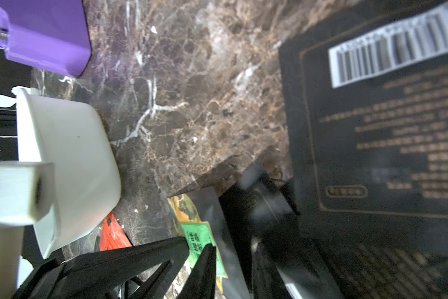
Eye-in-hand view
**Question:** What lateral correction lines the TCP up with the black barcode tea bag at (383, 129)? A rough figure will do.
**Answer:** For the fingers to line up with the black barcode tea bag at (383, 129), the hand should shift 6 centimeters right.

